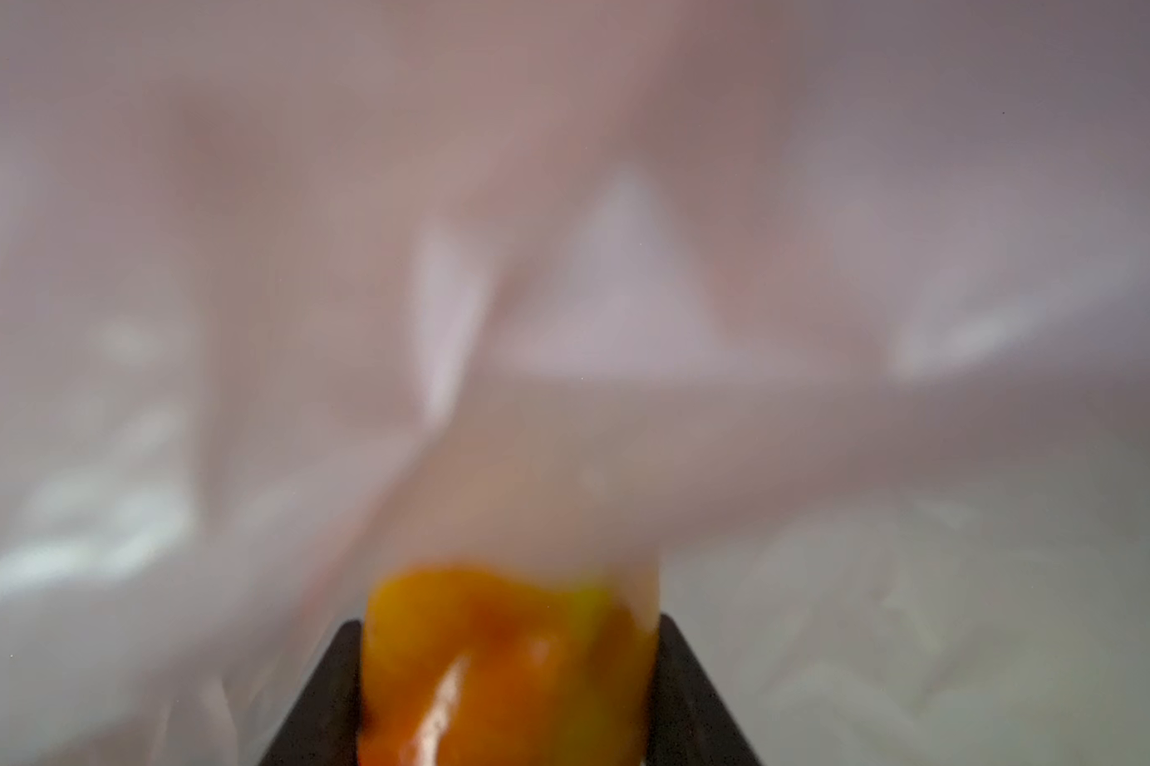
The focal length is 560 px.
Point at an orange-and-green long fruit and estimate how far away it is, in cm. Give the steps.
Position in the image: (504, 669)
Opposite edges: (363, 701), (646, 713)
Span in pixels = √((646 - 363)² + (713 - 701)²) = 283 px
Real span ≈ 3.8 cm
Depth = focal length · real span / span in pixels = 560 · 3.8 / 283 = 7.5 cm
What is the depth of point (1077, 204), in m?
0.150
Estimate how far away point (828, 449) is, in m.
0.200
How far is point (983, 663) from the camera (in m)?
0.174
